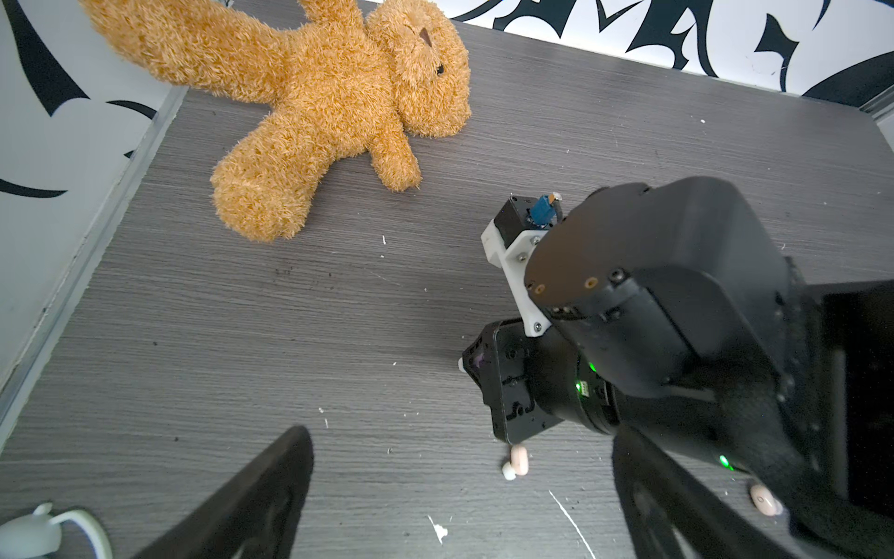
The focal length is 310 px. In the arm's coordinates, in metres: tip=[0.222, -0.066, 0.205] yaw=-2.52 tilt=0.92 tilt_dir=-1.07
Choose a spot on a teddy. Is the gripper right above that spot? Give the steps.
Teddy: pixel (352, 80)
Spot straight below the gripper: (420, 434)
Error right in the image: about -0.085 m
Error up in the image: about 0.293 m
Image right, in the arm's axes = (cos(yaw), sin(yaw)) = (cos(-2.52), sin(-2.52)) = (-0.813, -0.582)
Image up, in the arm's axes = (-sin(yaw), cos(yaw)) = (0.582, -0.813)
Move = error right * image right + error up * image up = -0.085 * (-0.813, -0.582) + 0.293 * (0.582, -0.813) = (0.240, -0.189) m
New position = tip + move = (0.222, -0.066) + (0.240, -0.189) = (0.462, -0.255) m
Length of the move = sqrt(0.240^2 + (-0.189)^2) = 0.305 m
Lined up (within 0.02 m)? 0.305 >= 0.02, so no
